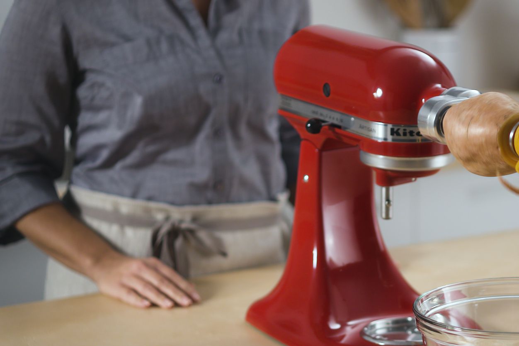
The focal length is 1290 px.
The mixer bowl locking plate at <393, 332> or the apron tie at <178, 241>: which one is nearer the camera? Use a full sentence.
Checking the mixer bowl locking plate at <393, 332> against the apron tie at <178, 241>, the one with less depth is the mixer bowl locking plate.
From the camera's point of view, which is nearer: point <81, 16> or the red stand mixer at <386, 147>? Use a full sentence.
Of point <81, 16> and the red stand mixer at <386, 147>, nearest the camera position is the red stand mixer at <386, 147>.
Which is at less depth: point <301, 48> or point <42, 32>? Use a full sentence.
Looking at point <301, 48> and point <42, 32>, the camera sits closer to point <301, 48>.
